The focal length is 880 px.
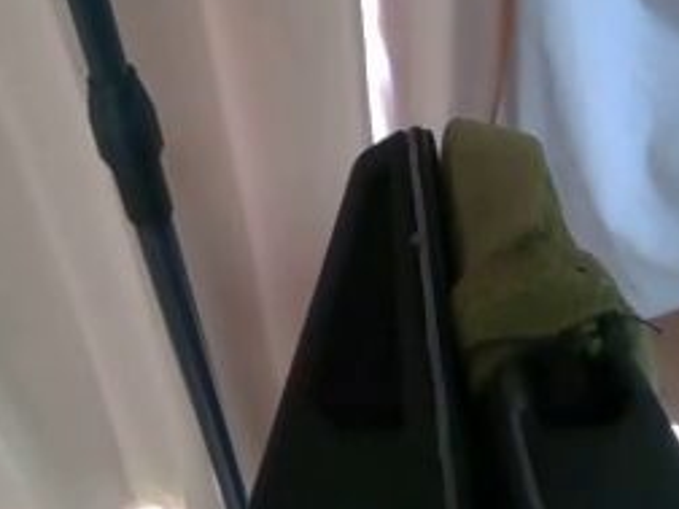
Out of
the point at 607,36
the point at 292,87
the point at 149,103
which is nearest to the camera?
the point at 149,103

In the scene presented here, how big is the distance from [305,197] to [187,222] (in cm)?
10.8

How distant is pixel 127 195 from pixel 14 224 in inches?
12.00

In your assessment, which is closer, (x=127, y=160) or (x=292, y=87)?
(x=127, y=160)

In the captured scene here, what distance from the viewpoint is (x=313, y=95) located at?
2.172ft

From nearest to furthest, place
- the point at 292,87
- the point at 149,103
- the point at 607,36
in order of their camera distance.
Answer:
the point at 149,103, the point at 607,36, the point at 292,87

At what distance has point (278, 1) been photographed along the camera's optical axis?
24.07 inches

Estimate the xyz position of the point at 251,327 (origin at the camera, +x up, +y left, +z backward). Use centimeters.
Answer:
(-7.4, 9.0, -91.8)

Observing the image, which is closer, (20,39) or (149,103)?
(149,103)

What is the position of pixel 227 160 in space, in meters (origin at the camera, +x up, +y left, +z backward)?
(0.082, 0.096, -0.757)

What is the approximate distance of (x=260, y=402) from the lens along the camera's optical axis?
1.00m

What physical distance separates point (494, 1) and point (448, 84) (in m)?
0.07

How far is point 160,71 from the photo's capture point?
0.66 m

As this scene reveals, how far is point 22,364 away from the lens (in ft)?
2.75

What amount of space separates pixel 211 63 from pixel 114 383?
1.253ft

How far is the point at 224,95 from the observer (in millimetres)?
709

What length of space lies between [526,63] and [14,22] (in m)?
0.35

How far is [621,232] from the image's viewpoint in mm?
630

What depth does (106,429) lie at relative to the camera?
0.98 m

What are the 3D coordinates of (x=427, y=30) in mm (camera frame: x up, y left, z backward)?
(158, -61, -611)

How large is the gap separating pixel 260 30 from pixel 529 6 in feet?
0.65

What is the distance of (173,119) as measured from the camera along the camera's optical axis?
698mm
